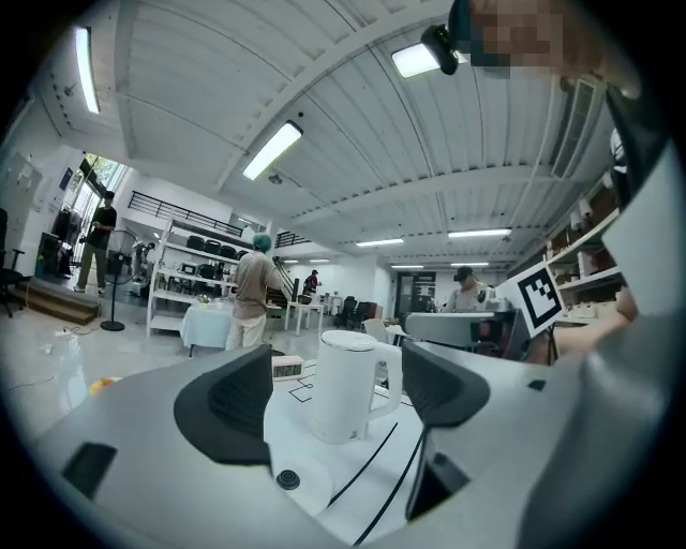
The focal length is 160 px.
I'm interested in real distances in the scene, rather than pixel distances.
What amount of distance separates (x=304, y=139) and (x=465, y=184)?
2137mm

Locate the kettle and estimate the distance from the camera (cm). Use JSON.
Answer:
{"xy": [345, 386], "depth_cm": 27.6}

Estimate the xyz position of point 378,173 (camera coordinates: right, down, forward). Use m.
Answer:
(0.541, -1.397, 2.094)

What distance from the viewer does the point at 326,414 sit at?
0.28 m

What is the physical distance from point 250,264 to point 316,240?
126.60 inches

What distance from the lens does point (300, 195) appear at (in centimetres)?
288.1

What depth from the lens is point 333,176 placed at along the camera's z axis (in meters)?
2.29

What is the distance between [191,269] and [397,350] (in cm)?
310.5

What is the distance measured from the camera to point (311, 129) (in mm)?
1480

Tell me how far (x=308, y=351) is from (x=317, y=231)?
3178 millimetres

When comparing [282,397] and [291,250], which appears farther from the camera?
[291,250]

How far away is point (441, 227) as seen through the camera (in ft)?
10.71

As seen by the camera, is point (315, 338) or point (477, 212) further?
point (315, 338)

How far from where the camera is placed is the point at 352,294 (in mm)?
5111

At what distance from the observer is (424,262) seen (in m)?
4.73

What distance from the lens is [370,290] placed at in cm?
484.3

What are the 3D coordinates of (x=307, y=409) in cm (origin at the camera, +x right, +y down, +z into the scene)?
(-9.6, 39.0, 36.3)

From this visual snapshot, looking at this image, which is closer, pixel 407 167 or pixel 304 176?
pixel 407 167
